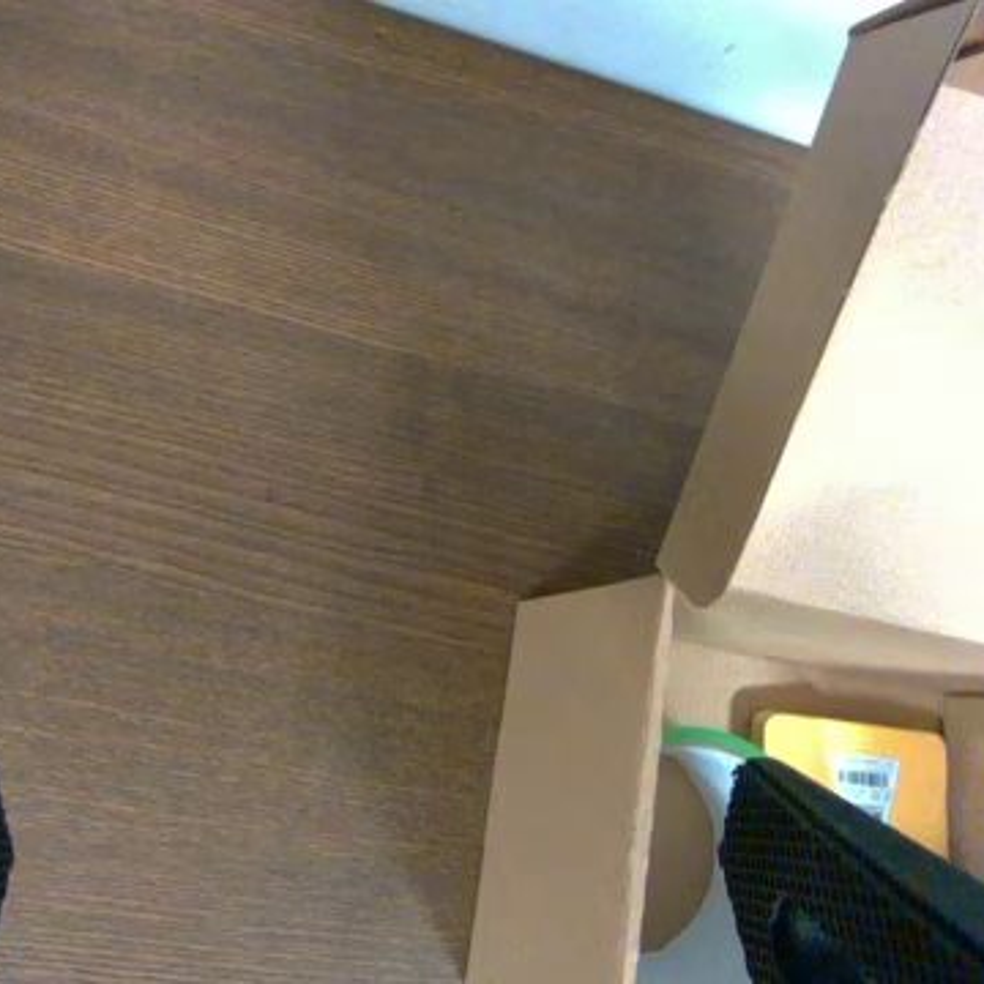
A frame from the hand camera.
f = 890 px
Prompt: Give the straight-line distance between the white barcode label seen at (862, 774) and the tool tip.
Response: approx 12.0in

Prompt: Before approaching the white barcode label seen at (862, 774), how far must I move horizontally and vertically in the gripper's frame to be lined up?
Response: right: 7.1in, then down: 6.6in

